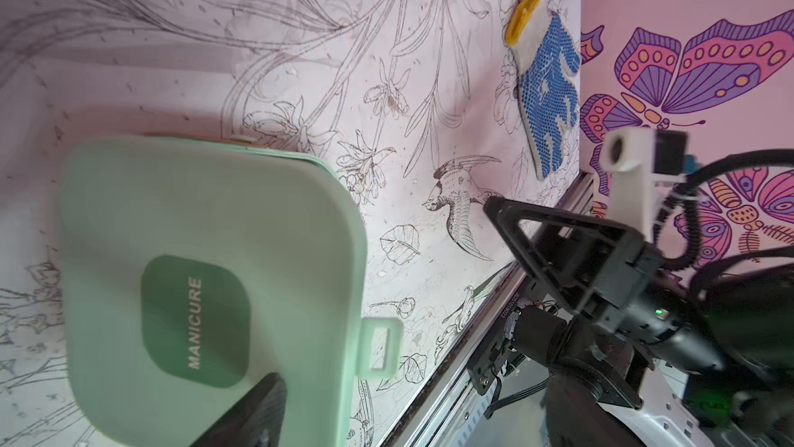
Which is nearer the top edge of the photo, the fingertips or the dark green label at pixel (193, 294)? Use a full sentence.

The dark green label at pixel (193, 294) is nearer the top of the photo than the fingertips.

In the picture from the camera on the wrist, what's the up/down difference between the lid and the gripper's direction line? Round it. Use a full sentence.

Aligning the fingers with the lid, as seen in the wrist camera, takes a vertical move of 4 cm up.

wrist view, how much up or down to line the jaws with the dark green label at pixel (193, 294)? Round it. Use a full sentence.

Relative to where the jaws point in the wrist view, the dark green label is 2 cm up.

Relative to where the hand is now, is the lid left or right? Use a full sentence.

For alignment with the lid, the direction of travel is left.

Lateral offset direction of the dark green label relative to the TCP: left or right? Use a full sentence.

Relative to my fingers, the dark green label is on my left.

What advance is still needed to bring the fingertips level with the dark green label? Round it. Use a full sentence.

Only counting the approach direction, the dark green label is forward of the fingertip plane by 2 cm.

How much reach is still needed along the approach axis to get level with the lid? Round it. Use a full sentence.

Depth-wise, along the approach, the lid lies in front of the fingers by 2 cm.

